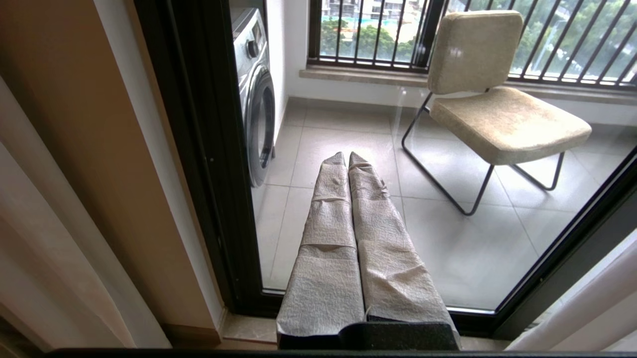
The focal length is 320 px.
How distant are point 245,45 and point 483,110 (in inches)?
46.94

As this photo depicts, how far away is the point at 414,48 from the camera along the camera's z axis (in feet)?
6.711

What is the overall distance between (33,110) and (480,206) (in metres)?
1.709

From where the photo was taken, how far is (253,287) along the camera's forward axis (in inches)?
44.02

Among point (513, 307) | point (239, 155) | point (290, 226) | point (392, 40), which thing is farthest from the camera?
point (392, 40)

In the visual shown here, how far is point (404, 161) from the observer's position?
1.868 m

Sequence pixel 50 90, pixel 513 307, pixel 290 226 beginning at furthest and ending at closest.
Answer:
pixel 290 226
pixel 513 307
pixel 50 90

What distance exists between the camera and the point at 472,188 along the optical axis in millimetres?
1715

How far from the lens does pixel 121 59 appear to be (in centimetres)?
46.1

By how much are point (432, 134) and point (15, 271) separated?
1.915 metres

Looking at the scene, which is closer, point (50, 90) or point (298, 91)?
point (50, 90)

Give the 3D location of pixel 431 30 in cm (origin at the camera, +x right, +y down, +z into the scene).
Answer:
(67.4, -97.1, 196.0)

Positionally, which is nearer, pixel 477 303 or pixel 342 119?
pixel 477 303

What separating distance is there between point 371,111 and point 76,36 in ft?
6.200

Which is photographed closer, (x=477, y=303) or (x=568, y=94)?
(x=477, y=303)

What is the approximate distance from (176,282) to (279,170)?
969mm

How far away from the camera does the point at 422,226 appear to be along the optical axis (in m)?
1.547

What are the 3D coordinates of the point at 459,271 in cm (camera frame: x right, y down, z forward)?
(58.6, 34.5, 138.1)

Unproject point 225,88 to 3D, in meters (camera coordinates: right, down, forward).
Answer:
(-0.182, -0.195, 0.624)

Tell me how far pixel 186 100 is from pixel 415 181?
4.533ft

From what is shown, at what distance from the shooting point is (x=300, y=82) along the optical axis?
2.106 m

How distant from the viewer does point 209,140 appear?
0.705m

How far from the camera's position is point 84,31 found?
42.5cm
